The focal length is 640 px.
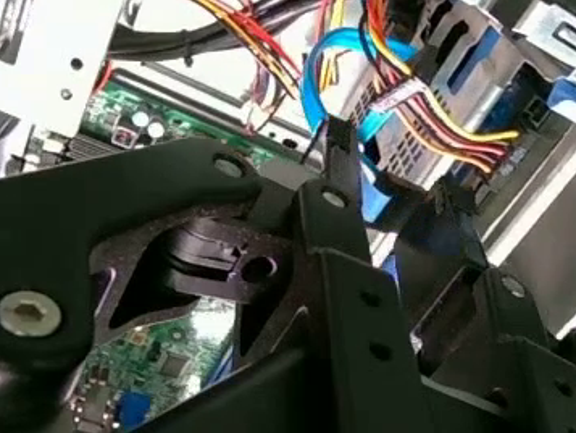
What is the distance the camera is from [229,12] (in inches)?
10.56

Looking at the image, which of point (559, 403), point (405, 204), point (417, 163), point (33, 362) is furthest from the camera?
point (417, 163)

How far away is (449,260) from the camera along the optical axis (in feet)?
0.42

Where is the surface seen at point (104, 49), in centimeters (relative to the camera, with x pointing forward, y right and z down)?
(18.6, -5.1, -4.7)

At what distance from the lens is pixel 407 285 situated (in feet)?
0.46

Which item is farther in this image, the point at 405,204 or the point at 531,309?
the point at 405,204

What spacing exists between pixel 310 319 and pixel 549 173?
16.7 centimetres

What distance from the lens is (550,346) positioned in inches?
4.56

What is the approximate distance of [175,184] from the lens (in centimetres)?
10.0

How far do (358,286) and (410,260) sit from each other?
0.180ft

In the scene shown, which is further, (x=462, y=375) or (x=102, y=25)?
(x=102, y=25)

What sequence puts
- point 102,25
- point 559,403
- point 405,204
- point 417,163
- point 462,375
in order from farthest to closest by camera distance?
point 417,163 > point 102,25 > point 405,204 > point 462,375 > point 559,403

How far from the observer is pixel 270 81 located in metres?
0.33

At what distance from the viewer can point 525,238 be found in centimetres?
33.0

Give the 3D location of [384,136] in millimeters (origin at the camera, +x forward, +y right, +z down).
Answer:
(292, 45, -37)

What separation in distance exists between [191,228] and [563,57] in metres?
0.13

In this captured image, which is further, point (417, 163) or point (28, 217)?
point (417, 163)

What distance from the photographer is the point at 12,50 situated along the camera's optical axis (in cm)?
18.6

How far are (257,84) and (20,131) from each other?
132 mm

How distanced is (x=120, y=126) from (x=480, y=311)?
286 mm

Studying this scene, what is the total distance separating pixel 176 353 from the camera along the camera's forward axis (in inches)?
18.15

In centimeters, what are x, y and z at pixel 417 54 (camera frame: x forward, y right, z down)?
(25.3, 5.2, -6.5)

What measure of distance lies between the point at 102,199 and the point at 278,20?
21.2cm
